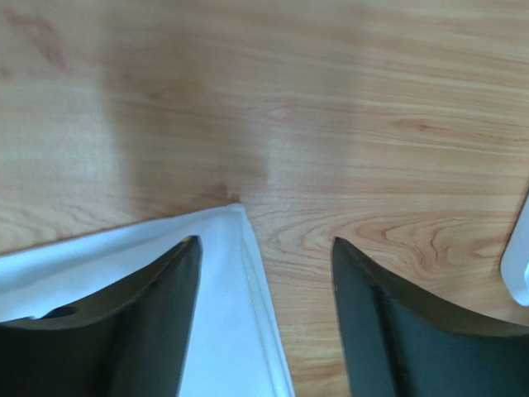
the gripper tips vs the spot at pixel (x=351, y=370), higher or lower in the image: higher
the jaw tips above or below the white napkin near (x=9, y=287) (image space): above
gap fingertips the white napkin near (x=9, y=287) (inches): 5.0
